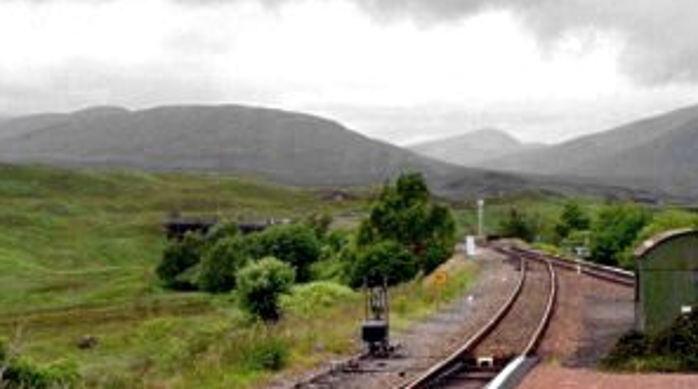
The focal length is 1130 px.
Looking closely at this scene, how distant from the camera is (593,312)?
1222 inches

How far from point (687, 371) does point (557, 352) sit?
4047 millimetres

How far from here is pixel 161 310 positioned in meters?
64.6

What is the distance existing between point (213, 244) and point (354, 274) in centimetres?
2915

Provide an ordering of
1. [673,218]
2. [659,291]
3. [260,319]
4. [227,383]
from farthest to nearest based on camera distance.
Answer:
[673,218], [260,319], [659,291], [227,383]

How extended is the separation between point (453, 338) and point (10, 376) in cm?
1065

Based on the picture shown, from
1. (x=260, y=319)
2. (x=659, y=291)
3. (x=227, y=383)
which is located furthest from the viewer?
(x=260, y=319)

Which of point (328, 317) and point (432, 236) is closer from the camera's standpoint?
point (328, 317)

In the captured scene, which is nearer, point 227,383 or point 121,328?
point 227,383

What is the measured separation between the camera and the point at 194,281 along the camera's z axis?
78.1m

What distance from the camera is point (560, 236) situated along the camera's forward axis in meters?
79.3

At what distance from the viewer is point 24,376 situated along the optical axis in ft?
89.0

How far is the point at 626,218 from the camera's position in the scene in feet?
183

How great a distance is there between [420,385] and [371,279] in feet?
98.0

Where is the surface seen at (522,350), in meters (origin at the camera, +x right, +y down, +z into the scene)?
(3.49, 3.14, 22.84)

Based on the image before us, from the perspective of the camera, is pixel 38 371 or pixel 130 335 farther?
pixel 130 335

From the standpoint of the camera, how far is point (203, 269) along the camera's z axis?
76438 millimetres

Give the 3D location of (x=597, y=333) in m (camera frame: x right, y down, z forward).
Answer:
(5.73, 3.21, 26.13)

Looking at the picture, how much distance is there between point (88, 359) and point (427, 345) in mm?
23284

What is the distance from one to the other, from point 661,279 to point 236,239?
2206 inches

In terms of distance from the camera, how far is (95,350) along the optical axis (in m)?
47.8

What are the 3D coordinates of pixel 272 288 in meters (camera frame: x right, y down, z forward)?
(-2.80, 3.46, 41.51)

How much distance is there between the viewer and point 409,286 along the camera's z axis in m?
41.2
